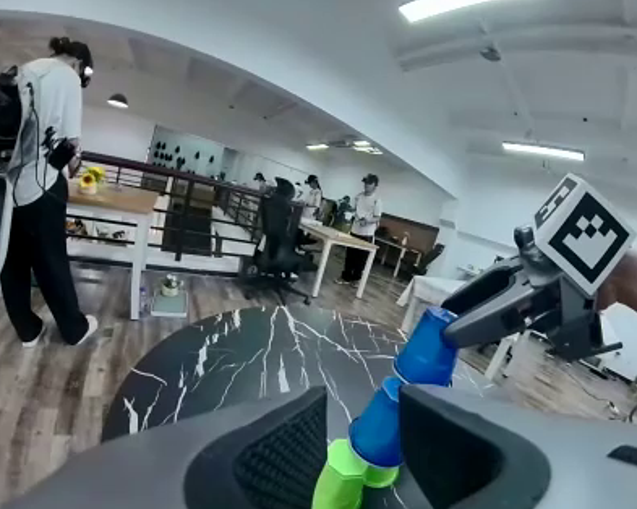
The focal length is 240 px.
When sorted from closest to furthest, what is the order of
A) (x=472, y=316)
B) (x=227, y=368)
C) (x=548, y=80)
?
(x=472, y=316) → (x=227, y=368) → (x=548, y=80)

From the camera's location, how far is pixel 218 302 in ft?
6.740

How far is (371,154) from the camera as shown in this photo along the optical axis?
5260mm

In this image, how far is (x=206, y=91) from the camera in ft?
14.907

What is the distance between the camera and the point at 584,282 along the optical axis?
0.386 feet

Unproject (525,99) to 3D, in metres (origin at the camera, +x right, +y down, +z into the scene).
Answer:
(2.674, -2.182, 2.285)

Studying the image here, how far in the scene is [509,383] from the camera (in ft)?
5.777

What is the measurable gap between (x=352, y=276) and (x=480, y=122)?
341.6cm

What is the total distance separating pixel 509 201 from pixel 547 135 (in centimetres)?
140.9

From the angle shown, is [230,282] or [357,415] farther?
[230,282]

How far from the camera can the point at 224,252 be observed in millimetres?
2910

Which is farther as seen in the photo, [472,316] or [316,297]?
[316,297]

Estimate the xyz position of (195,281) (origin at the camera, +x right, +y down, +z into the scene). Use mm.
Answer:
(-1195, 246, 2309)

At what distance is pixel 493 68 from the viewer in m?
2.120

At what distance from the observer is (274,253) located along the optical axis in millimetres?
2194

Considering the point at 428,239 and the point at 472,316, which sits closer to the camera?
the point at 472,316

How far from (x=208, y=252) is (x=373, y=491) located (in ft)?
9.418

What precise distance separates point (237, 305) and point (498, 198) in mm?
4758

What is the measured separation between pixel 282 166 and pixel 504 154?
466.2 cm

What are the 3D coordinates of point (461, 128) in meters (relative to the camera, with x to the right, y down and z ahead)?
(2.534, -2.386, 3.783)

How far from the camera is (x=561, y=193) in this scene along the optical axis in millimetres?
143

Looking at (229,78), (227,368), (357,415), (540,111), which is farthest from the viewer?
(229,78)

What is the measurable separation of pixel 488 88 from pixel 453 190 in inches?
84.65
